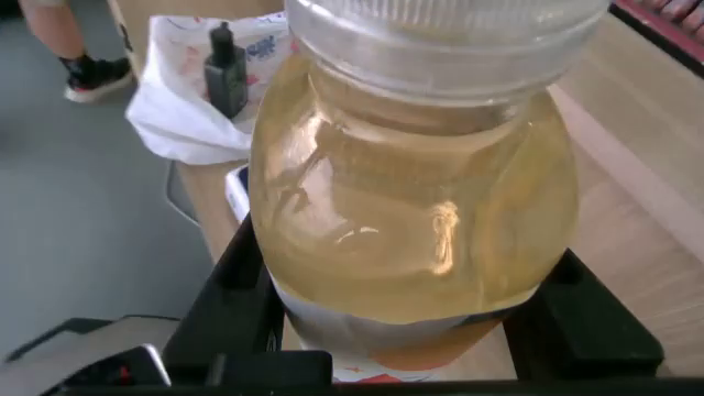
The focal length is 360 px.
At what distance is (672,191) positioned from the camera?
0.925 feet

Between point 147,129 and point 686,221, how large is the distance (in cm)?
60.6

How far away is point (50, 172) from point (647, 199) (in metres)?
1.620

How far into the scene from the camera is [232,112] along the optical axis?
22.39 inches

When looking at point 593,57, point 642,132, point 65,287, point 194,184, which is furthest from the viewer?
point 65,287

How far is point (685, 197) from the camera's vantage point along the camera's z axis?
279 mm

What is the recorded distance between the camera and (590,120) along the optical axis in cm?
31.2

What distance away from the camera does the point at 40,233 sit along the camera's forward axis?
3.715ft

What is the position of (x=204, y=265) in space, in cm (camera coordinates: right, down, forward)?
(-47.2, 22.3, 115.3)

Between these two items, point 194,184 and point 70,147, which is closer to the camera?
point 194,184

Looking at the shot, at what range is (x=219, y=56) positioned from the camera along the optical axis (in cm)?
49.9

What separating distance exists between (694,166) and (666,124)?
4.9cm

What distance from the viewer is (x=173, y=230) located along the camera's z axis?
1.204 metres

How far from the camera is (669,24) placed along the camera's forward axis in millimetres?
691

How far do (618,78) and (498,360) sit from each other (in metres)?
0.345

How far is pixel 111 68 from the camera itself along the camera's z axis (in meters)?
1.477

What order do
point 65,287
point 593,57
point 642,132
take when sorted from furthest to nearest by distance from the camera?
point 65,287, point 593,57, point 642,132

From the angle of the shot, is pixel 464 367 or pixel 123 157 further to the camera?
pixel 123 157

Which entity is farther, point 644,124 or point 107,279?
point 107,279

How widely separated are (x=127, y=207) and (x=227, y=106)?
90.7 centimetres

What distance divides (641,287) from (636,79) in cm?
27.3

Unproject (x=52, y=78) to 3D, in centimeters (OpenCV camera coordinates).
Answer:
(-123.7, -48.7, 147.5)

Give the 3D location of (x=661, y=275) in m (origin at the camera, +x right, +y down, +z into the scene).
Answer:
(0.385, 0.099, 0.441)
